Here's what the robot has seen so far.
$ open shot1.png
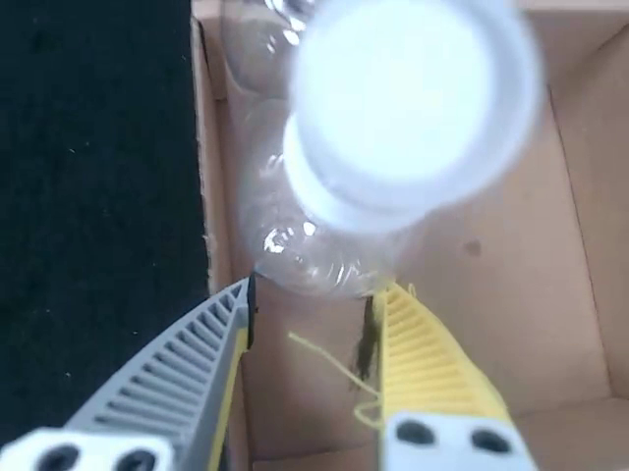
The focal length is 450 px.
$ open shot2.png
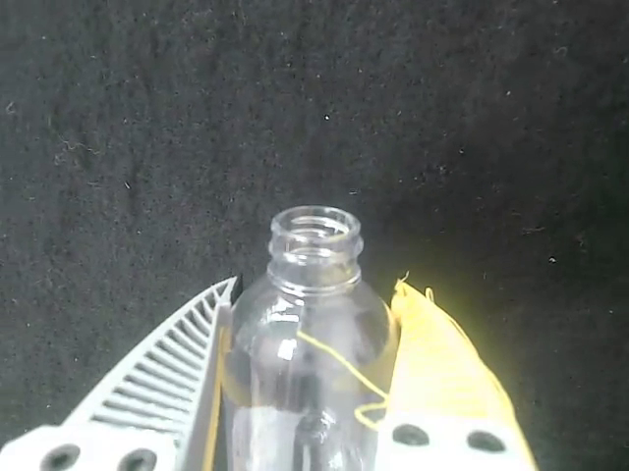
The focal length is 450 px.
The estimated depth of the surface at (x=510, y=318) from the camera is 0.15 m.
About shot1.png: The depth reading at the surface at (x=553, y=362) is 0.19 m.
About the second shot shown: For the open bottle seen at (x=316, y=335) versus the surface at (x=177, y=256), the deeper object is the surface at (x=177, y=256).
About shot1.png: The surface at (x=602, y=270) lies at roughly 0.19 m from the camera.
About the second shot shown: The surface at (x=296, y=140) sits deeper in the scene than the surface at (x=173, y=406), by 0.08 m.
